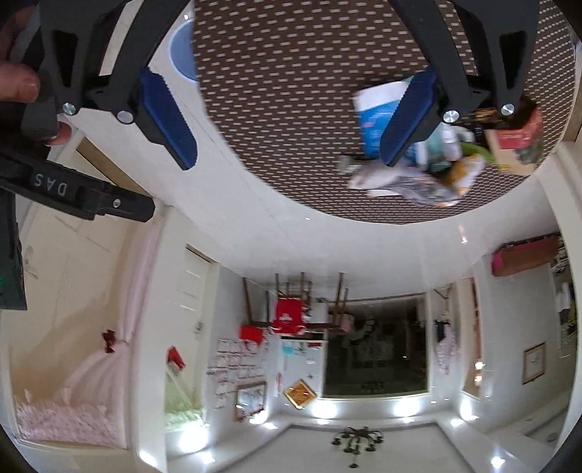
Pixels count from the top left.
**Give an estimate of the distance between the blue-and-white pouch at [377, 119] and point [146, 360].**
178.6 centimetres.

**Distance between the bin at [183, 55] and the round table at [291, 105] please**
61.3 centimetres.

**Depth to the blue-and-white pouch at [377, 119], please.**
22.1 centimetres.

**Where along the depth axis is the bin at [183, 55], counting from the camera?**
50.8 centimetres.

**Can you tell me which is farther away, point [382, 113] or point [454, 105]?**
Point [382, 113].

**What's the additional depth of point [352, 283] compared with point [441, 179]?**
315.3 centimetres.

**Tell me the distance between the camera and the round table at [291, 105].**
22.9 centimetres.

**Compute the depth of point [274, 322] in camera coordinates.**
278.4 centimetres.

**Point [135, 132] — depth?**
102.7 centimetres.

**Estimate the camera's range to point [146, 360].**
121.2 centimetres.

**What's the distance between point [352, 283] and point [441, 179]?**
333.8 centimetres.

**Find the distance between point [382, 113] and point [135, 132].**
138.2 centimetres.

